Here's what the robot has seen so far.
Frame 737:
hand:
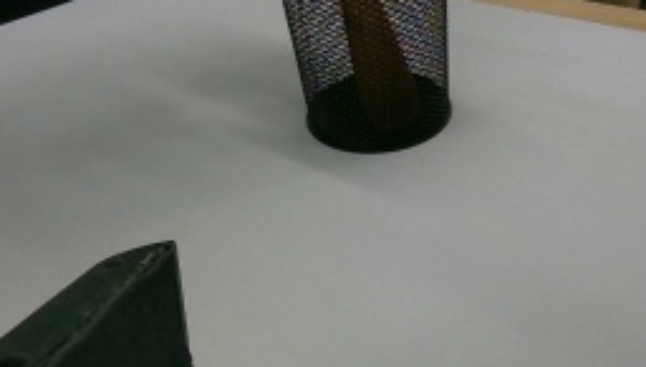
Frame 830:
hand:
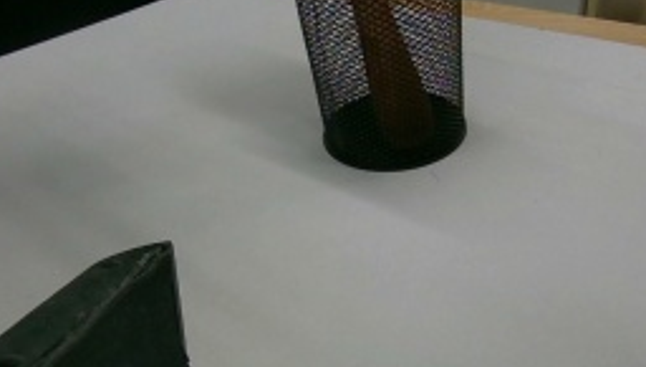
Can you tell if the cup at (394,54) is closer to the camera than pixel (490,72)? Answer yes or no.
Yes.
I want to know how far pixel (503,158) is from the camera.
283 mm.
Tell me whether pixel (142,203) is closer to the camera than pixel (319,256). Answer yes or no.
No.
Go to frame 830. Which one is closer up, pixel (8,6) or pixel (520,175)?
Pixel (520,175).
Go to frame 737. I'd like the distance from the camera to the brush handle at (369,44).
258 mm or so.
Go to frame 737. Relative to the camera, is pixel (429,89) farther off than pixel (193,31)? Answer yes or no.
No.
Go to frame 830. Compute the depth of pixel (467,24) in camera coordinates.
451 mm.
